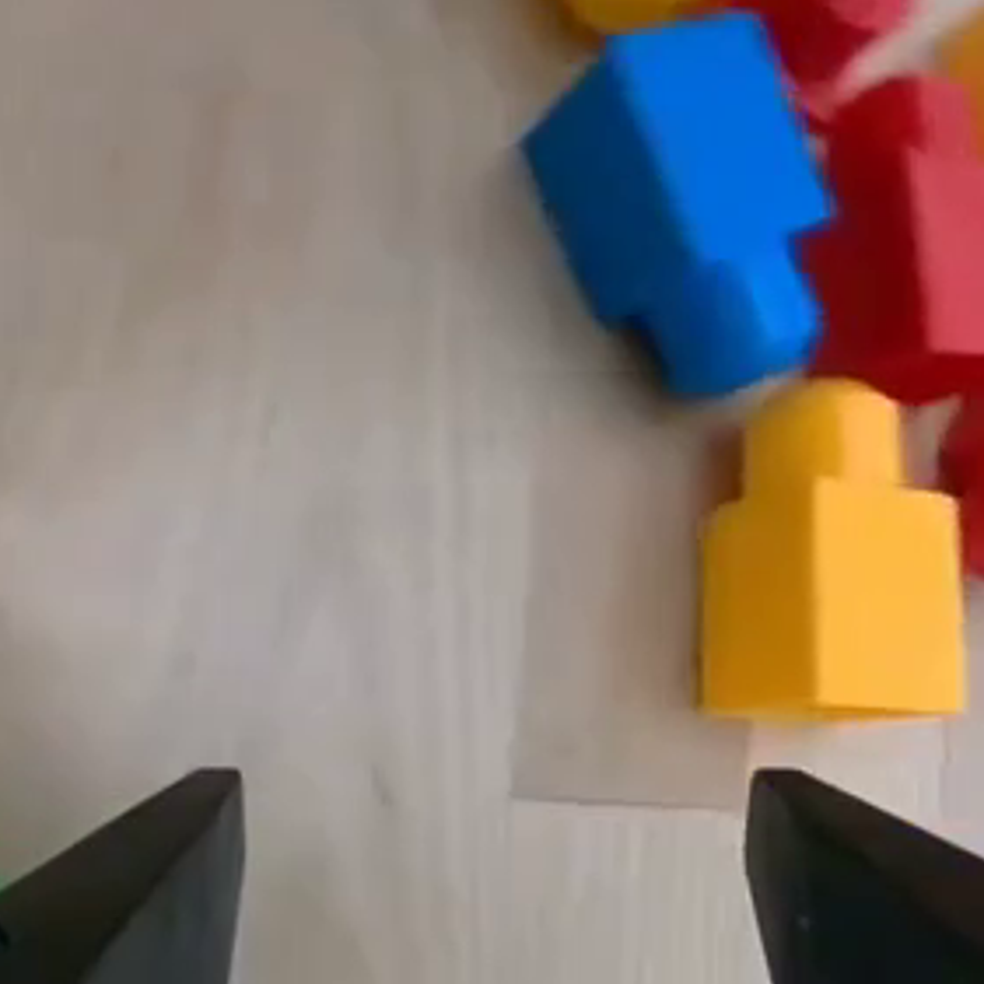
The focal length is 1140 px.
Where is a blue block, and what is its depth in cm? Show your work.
Pixel: (667, 152)
Edges: (549, 208), (793, 112)
Size in the image = √((793 − 549)² + (208 − 112)²) = 262 px
Physical size ≈ 4.3 cm
Depth = focal length × physical size ÷ size in the image = 1140 × 4.3 ÷ 262 = 18.7 cm
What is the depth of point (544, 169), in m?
0.202
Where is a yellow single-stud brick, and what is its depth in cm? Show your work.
Pixel: (828, 551)
Edges: (833, 383), (833, 719)
Size in the image = 719 − 383 = 336 px
Physical size ≈ 5.8 cm
Depth = focal length × physical size ÷ size in the image = 1140 × 5.8 ÷ 336 = 19.7 cm
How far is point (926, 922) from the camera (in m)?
0.075
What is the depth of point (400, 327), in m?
0.193
